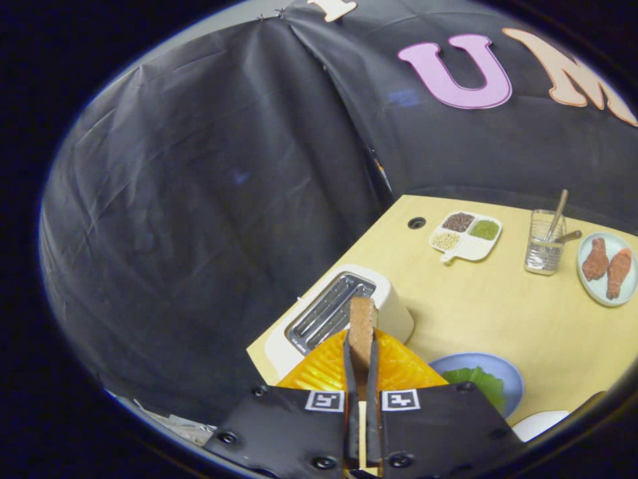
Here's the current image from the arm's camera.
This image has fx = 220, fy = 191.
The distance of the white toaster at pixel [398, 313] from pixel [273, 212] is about 0.534 m.
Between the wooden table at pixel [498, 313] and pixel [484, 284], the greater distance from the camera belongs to pixel [484, 284].
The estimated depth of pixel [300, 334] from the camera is 0.272 m.
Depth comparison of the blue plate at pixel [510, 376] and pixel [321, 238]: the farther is pixel [321, 238].
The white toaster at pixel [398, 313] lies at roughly 0.286 m from the camera.
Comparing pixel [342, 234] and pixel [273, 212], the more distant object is pixel [342, 234].
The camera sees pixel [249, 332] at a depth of 0.704 m.
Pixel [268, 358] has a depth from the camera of 0.466 m.
